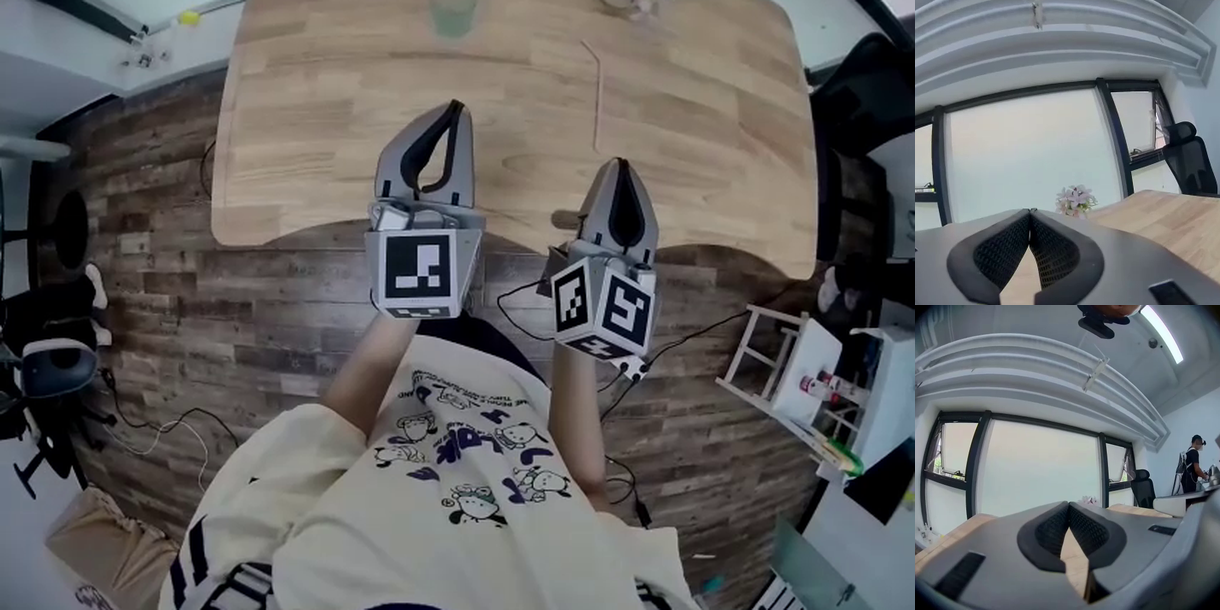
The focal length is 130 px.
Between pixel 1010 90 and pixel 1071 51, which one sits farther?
pixel 1010 90

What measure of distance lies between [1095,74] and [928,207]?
6.739 feet

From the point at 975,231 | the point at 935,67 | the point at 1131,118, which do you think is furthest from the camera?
the point at 1131,118

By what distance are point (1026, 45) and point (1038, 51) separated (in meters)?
0.110

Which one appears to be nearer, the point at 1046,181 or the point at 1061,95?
the point at 1046,181

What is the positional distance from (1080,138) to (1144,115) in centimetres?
98.3

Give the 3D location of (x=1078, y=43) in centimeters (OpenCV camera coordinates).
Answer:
(14.7, -92.6, 92.0)

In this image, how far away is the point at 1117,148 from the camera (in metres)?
1.186

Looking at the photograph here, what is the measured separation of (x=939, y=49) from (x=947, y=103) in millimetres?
532

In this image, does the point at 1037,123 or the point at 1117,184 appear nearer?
the point at 1037,123

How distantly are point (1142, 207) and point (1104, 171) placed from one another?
57.4 centimetres

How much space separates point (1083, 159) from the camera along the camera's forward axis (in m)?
1.156

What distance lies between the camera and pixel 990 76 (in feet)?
2.433

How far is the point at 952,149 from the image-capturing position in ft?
2.871

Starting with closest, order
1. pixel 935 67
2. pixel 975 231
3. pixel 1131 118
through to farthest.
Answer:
1. pixel 975 231
2. pixel 935 67
3. pixel 1131 118

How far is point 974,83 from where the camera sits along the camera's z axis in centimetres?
74.0

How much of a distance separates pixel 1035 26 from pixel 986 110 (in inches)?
32.41

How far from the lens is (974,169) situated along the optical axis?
2.995 ft

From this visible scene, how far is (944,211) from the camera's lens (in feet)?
2.344

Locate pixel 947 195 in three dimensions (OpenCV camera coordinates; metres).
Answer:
(-1.011, 0.404, 0.784)

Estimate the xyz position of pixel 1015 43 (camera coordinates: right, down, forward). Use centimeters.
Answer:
(-35.4, -85.1, 74.3)

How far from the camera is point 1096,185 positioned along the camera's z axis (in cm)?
115.9

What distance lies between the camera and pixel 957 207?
83.6 cm
